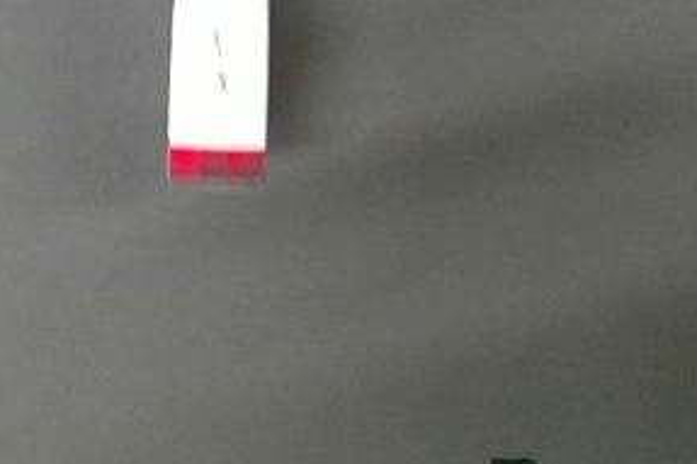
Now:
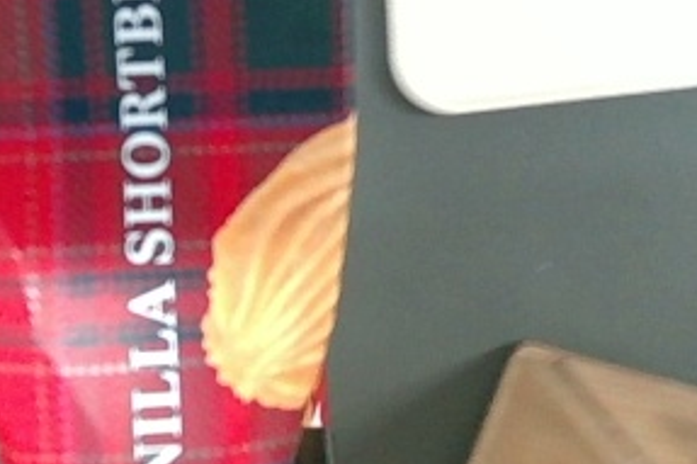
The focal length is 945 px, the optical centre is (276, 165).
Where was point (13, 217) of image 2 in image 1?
moved
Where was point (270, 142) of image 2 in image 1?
moved
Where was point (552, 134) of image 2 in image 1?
out of view
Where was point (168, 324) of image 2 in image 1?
moved
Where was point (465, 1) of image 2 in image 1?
out of view
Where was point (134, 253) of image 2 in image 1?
moved
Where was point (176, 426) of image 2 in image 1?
moved
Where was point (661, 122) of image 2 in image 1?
out of view
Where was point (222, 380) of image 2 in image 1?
moved
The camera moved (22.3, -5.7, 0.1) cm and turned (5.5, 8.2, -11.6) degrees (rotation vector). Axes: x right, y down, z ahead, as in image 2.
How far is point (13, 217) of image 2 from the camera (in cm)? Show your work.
Match in image 1: it moved, so can't triangulate
Depth ≈ 7.8 cm
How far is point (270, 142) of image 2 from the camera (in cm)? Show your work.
Match in image 1: it moved, so can't triangulate
Depth ≈ 7.9 cm
